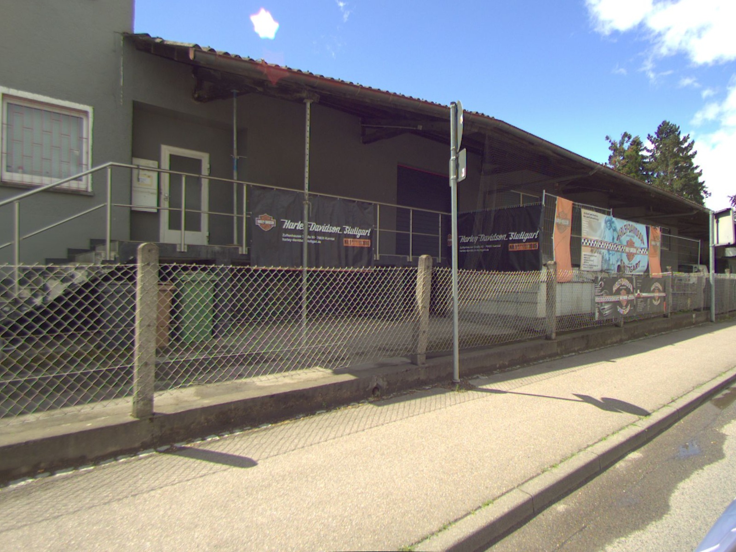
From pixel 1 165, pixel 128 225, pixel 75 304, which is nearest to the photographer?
pixel 75 304

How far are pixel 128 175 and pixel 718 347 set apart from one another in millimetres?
11389

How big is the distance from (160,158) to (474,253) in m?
6.62

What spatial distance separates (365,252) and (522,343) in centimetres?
379

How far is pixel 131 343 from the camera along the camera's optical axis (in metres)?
6.67

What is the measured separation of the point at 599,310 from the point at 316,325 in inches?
211

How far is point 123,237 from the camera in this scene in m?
8.11

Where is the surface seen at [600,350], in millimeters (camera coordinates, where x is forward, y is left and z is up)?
(7912, -4104, -1263)

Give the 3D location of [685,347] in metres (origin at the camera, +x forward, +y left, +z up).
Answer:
(8.40, -5.99, -1.31)

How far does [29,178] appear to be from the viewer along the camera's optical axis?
7.38 m

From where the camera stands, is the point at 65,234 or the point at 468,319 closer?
the point at 65,234

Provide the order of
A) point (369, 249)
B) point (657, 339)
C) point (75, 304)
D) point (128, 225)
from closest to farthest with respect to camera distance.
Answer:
point (75, 304)
point (128, 225)
point (657, 339)
point (369, 249)

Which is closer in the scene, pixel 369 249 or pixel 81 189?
pixel 81 189

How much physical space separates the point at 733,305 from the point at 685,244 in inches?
832

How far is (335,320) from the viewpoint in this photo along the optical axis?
32.8ft

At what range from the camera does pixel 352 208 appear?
30.4 feet

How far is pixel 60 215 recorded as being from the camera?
24.8ft

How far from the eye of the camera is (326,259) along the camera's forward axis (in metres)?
8.82

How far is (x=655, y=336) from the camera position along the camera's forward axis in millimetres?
9645

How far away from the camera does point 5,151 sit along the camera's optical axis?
7.20m

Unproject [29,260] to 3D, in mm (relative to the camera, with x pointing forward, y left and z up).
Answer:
(7298, 5255, 229)

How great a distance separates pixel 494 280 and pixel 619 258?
403cm
